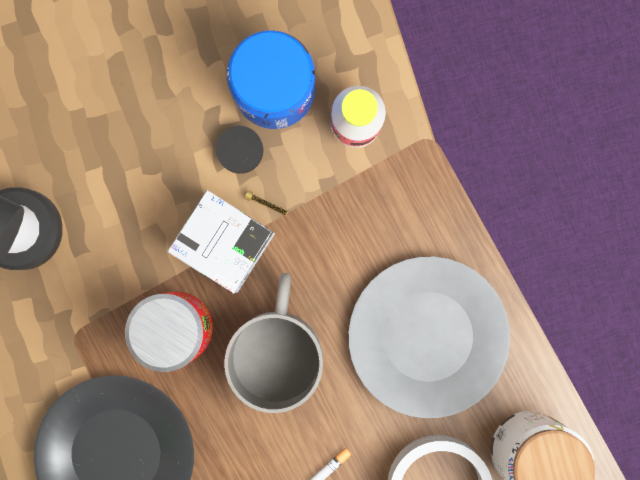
### I want to know how far the box located at 221,242 is from the camera. A rough figure will do.
1.3 m

### Guess how far the bottle located at 357,116 is from the lens. A rough figure will do.
1.2 m

### From the box located at 221,242, how far is the bolt located at 268,204? A rough figure will do.
0.1 m

### Estimate how far from the lens pixel 633,41 is. A rough figure will do.
2.2 m

### What is the distance between the camera and the bolt located at 268,204? A rough figure will do.
1.4 m

### I'd like the distance from the camera to the can located at 168,331. A rough figure will do.
1.2 m

### So how far away from us is pixel 363,358 in this picture? A rough figure will do.
1.3 m

### what is distance of pixel 133,459 to the camera
A rough figure will do.
1.4 m

